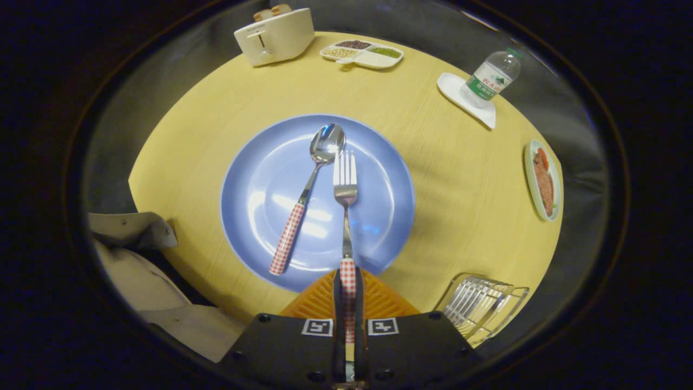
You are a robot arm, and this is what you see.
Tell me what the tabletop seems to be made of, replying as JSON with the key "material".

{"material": "wood or wood-look laminate"}

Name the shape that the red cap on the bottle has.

The bottle's cap is green rather than red, and it is round.

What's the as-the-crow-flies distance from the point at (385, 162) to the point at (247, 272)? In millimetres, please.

230

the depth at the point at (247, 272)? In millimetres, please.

183

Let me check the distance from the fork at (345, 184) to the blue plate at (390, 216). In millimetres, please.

61

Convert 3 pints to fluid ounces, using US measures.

48 US fluid ounces

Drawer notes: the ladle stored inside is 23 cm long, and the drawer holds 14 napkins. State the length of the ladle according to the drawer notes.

The ladle is 23 cm long.

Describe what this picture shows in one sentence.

A gripper holds a fork over a plate with a spoon on it, on a light wooden table that also has a toaster, a divided dish, a bottle on a white tray, a dish of food and a wire rack.

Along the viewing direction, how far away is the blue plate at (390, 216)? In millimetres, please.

187

